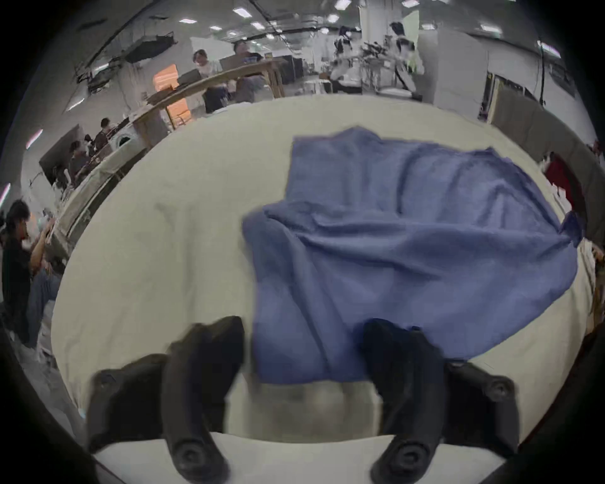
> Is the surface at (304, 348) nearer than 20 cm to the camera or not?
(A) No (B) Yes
B
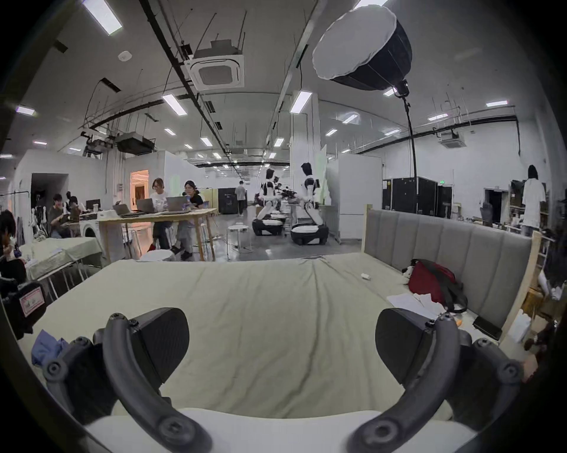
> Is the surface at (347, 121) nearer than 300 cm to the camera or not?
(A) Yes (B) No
B
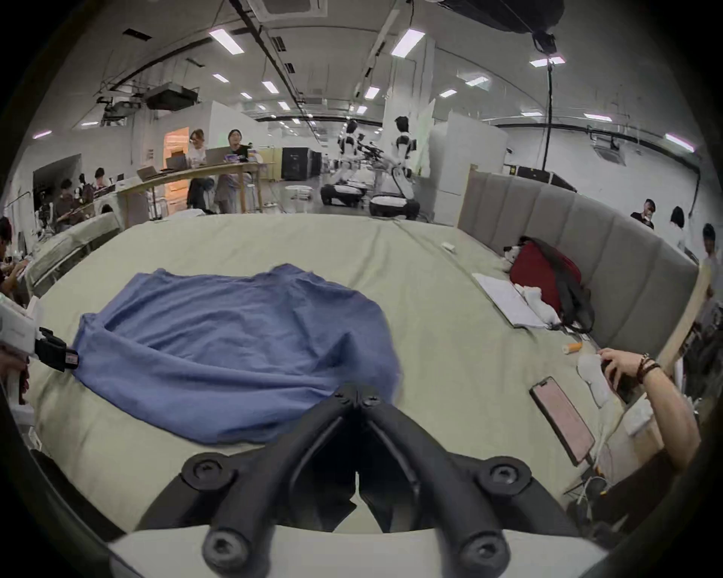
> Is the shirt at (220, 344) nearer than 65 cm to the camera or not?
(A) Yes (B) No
A
